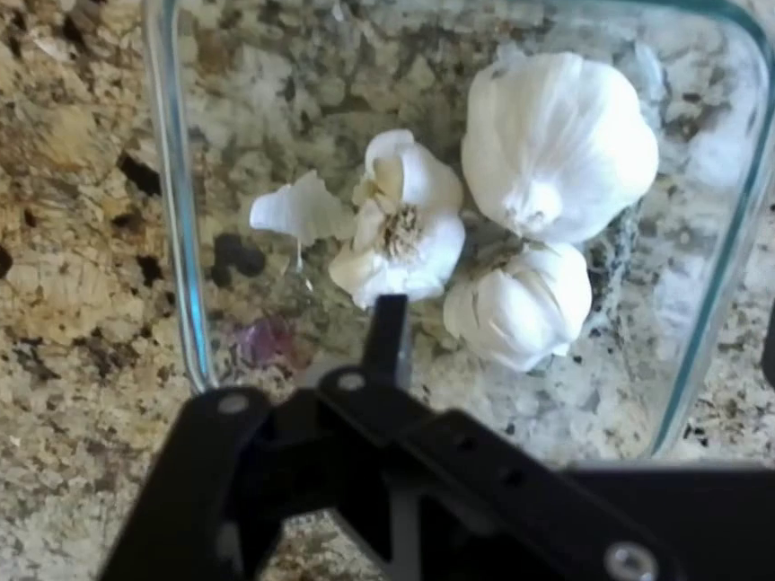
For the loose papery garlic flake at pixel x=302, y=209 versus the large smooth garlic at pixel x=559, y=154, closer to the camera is the large smooth garlic.
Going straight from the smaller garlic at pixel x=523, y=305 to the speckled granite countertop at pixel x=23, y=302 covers 23.2 cm.
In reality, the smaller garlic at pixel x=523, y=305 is 5.0 cm wide.
